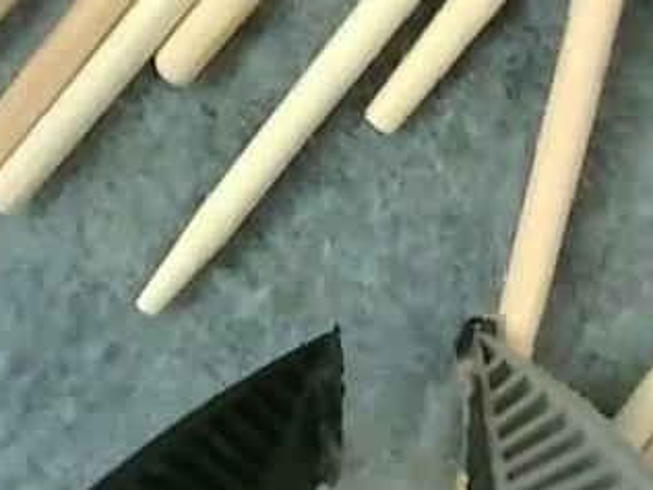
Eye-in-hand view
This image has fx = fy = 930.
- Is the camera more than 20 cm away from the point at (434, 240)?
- no
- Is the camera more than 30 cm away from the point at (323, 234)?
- no
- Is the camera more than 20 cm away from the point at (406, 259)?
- no
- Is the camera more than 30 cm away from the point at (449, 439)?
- no
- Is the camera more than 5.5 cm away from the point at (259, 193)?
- yes
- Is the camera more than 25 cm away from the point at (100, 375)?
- no
